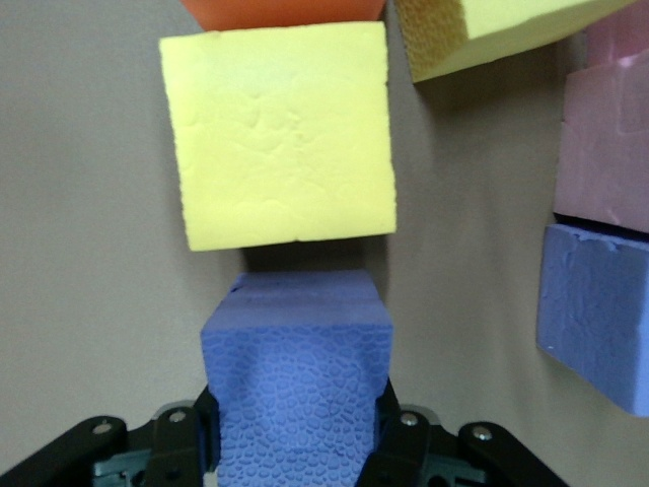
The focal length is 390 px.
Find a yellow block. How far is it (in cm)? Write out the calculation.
Location: (280, 121)
Opposite edges: (271, 28), (290, 241)
Apparent span = √((290 − 271)² + (241 − 28)²) = 214 px
Real span ≈ 5.9 cm
Distance from the camera = focal length × real span ÷ apparent span = 390 × 5.9 ÷ 214 = 10.8 cm
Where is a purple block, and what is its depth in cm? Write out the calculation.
Location: (298, 342)
Opposite edges: (208, 378), (386, 378)
Apparent span = 386 − 208 = 178 px
Real span ≈ 5.6 cm
Distance from the camera = focal length × real span ÷ apparent span = 390 × 5.6 ÷ 178 = 12.3 cm
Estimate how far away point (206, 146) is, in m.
0.11
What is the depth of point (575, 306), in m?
0.16
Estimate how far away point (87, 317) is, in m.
0.18
